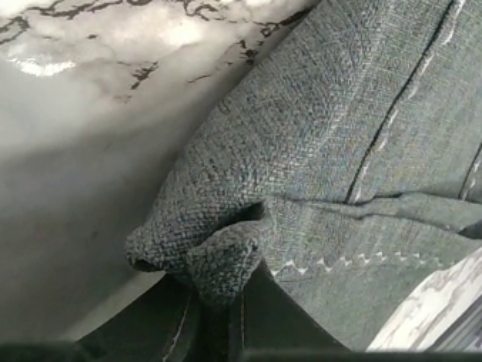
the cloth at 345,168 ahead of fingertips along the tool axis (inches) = 2.0
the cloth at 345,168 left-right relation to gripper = right
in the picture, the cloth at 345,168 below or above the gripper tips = above
